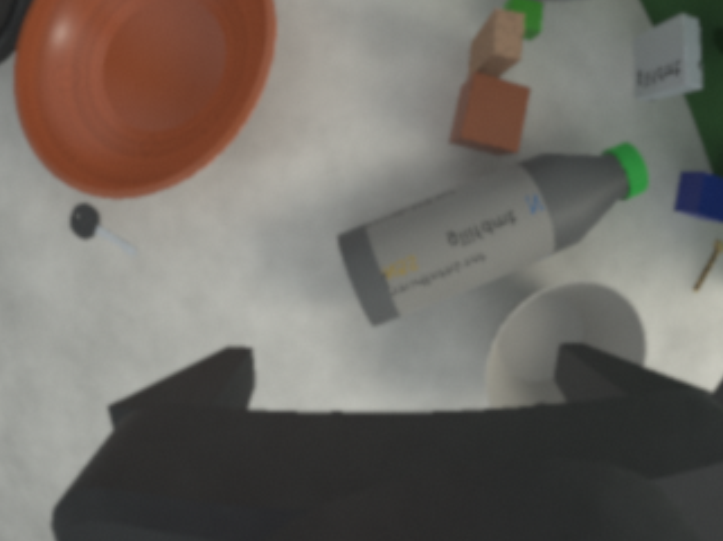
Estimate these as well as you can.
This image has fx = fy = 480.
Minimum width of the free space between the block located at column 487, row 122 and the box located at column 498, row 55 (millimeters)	4
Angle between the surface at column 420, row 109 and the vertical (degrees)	90
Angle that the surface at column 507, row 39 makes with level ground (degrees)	0
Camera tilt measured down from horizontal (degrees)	79
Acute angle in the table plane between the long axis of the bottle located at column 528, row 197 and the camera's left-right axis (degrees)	22
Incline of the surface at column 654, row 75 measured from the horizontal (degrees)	90
